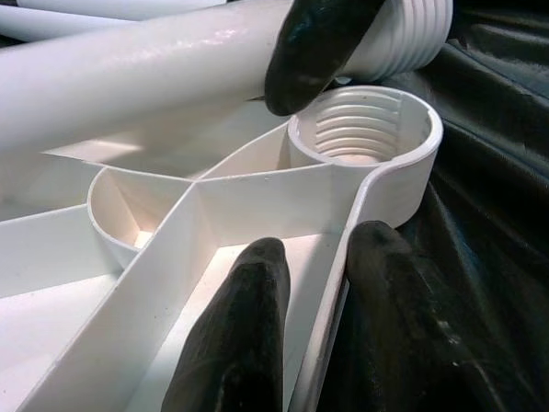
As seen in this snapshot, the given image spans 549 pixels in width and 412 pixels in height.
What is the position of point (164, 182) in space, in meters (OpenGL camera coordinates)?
(-0.041, 0.009, -0.142)

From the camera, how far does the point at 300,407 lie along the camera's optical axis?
67mm

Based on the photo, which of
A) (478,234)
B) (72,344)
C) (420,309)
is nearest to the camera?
(420,309)

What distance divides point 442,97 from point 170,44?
5.27 inches

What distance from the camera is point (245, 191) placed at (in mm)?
131

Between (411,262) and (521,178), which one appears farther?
(521,178)

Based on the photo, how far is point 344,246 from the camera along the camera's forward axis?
96 mm

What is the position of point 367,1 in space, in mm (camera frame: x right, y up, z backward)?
(26, 57, -102)

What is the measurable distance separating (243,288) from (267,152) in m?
0.089

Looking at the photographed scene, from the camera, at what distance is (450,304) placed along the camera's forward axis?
61 millimetres

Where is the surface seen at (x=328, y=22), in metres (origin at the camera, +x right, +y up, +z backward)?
(0.015, 0.051, -0.104)

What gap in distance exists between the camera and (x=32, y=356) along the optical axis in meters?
0.129

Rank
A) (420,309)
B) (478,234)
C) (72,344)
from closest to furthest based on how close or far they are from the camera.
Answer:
1. (420,309)
2. (72,344)
3. (478,234)

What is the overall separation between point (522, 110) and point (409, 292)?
0.457 feet

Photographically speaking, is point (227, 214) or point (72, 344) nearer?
point (72, 344)

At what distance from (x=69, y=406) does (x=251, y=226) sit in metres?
0.077

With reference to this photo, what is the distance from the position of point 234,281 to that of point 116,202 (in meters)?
0.091

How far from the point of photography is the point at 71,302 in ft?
0.473

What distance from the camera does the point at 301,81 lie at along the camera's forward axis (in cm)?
11.7

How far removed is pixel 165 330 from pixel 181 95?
7.6 centimetres

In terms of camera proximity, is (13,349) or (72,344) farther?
(13,349)

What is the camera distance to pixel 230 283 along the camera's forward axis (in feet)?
0.248

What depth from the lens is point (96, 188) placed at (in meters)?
0.138
